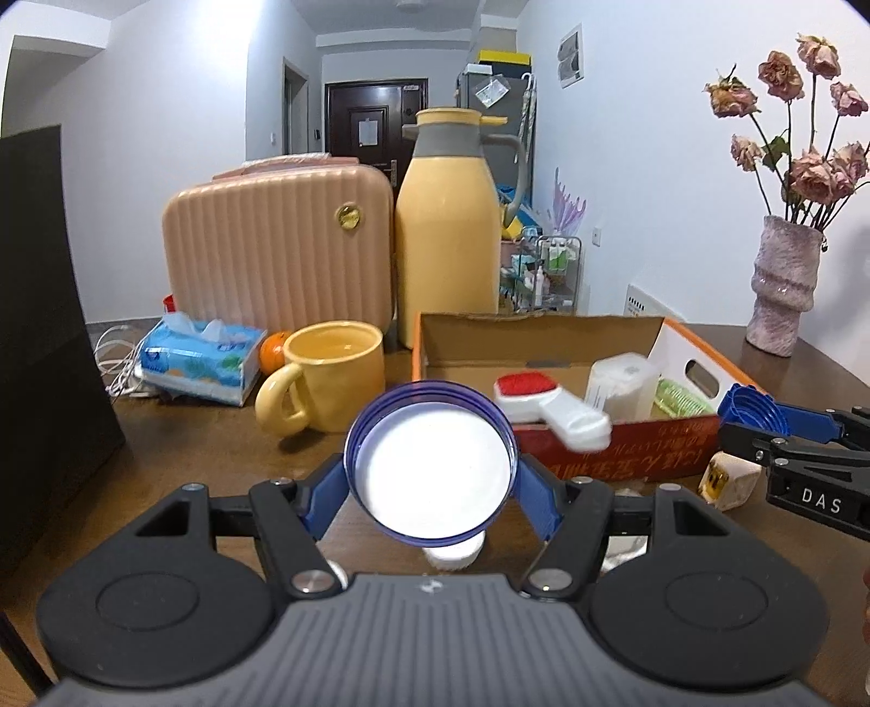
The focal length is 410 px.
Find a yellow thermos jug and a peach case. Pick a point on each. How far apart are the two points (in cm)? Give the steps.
Yellow thermos jug: pixel (448, 212), depth ≈ 45.8 cm
Peach case: pixel (258, 249), depth ≈ 44.8 cm
Gap in the image plane ≈ 23.4 cm
Depth gap = 45.8 − 44.8 = 1.0 cm
Distance = √(gap in the image plane² + depth gap²) = √(23.4² + 1.0²) = 23.4 cm
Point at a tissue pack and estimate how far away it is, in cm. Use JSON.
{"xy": [182, 357], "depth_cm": 37.4}
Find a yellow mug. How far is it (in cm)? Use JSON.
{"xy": [330, 376], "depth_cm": 34.4}
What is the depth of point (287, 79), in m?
2.89
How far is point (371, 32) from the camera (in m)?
3.32
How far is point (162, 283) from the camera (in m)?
2.50
